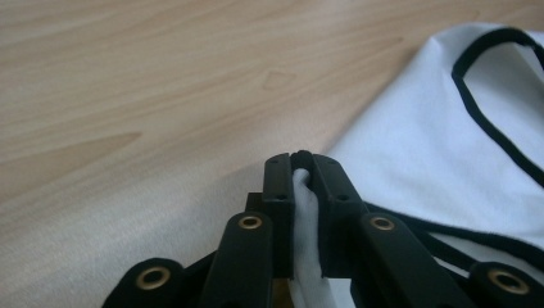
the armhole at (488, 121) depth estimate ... 15.4 cm.
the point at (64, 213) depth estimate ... 9.8 cm.
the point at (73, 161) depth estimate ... 10.8 cm.
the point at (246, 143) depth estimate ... 12.6 cm.
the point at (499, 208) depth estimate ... 10.8 cm.
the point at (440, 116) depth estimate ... 14.4 cm.
